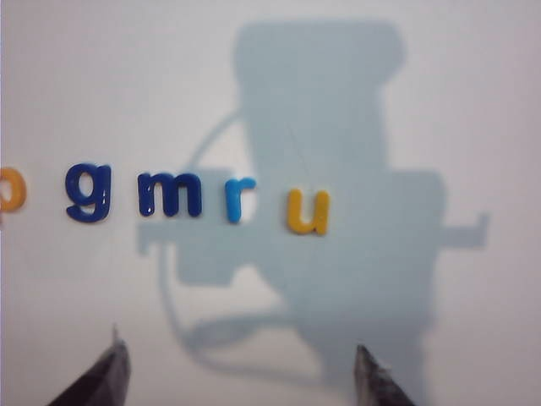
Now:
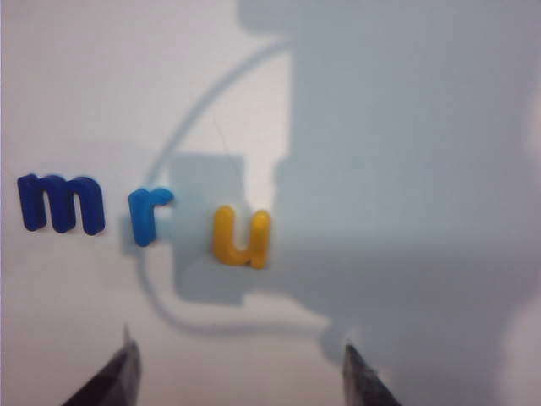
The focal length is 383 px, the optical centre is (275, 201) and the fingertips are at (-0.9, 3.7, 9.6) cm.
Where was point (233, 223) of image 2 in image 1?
[300, 201]
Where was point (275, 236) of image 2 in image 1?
[333, 210]
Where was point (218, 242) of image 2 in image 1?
[290, 216]
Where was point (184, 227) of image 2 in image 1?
[263, 207]
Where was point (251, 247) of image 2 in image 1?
[316, 218]
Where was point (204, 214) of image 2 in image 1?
[279, 195]
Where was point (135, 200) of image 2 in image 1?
[229, 187]
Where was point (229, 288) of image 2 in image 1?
[298, 250]
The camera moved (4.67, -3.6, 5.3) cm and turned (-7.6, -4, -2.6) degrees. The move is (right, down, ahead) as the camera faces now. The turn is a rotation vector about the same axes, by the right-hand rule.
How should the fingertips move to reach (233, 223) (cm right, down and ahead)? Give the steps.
In image 1: (300, 201)
Lens distortion: small
Corrected for the turn = (300, 201) rotated by (7.6, 4, 2.6) degrees = (329, 151)
Disparity in x = 329 − 233 = 96 px
Pixels from centre = 329 − 275 = 54 px
Depth = (focal length × move right − pixels from centre × move ahead) / disparity = (383 × 4.67 − 54 × 5.3) / 96 = (1788.61 − 286.2) / 96 = 1502.41 / 96 = 15.7 cm
Right of the camera = (x − centre x) × depth / focal length = (233 − 275) × 15.7 / 383 = -1.7 cm
Down from the camera = (y − centre y) × depth / focal length = (223 − 201) × 15.7 / 383 = 0.9 cm
Offset = (right, down, depth) − fingertips = (-1.7, 0.9, 15.7) − (-0.9, 3.7, 9.6) = (-0.8, -2.8, 6.1) cm
Between the fingers? no
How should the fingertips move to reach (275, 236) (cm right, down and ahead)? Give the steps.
In image 1: (333, 210)
Lens distortion: small
Corrected for the turn = (333, 210) rotated by (7.6, 4, 2.6) degrees = (362, 162)
Disparity in x = 362 − 275 = 87 px
Pixels from centre = 362 − 275 = 87 px
Depth = (focal length × move right − pixels from centre × move ahead) / disparity = (383 × 4.67 − 87 × 5.3) / 87 = (1788.61 − 461.1) / 87 = 1327.51 / 87 = 15.3 cm
Right of the camera = (x − centre x) × depth / focal length = (275 − 275) × 15.3 / 383 = 0.0 cm
Down from the camera = (y − centre y) × depth / focal length = (236 − 201) × 15.3 / 383 = 1.4 cm
Offset = (right, down, depth) − fingertips = (0.0, 1.4, 15.3) − (-0.9, 3.7, 9.6) = (0.9, -2.3, 5.7) cm
Between the fingers? no
